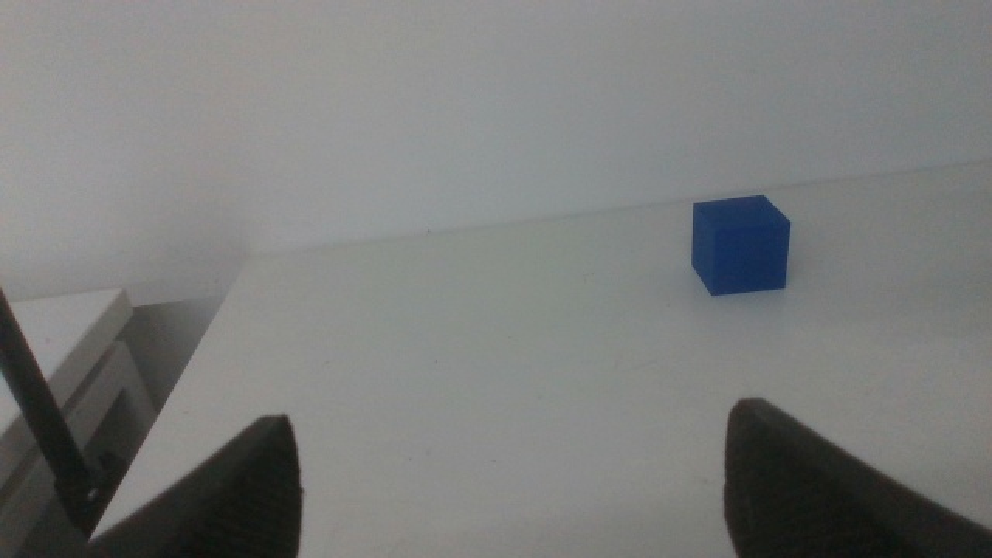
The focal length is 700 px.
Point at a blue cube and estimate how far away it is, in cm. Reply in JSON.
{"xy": [740, 245], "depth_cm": 47.6}
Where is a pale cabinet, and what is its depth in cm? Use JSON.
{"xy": [62, 372], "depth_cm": 52.8}
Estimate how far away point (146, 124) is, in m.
0.606
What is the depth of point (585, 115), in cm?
61.7
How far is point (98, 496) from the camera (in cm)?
49.1
